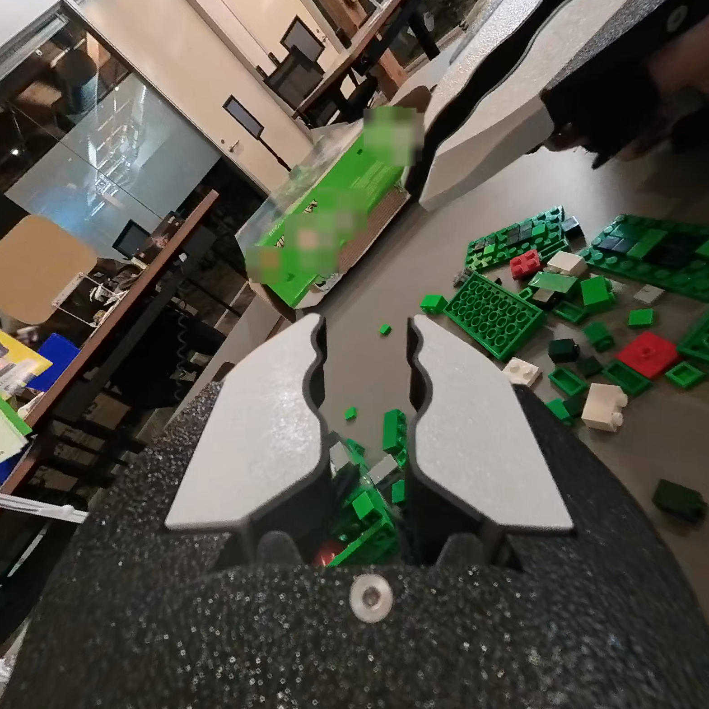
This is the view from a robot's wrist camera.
What's the camera depth reading for point (473, 134)? Report lengths in millimeters. Roughly is fine. Spell it out.
One hundred thirty-two millimetres.
Point (127, 44) is how far from the camera? Report lengths in millimeters. Roughly is fine. Spell it out.
Three thousand two hundred eight millimetres.
Estimate the camera's range to the grey table at (707, 437). Report lengths in millimeters. Roughly is fine. Spell it out.
One hundred sixteen millimetres.
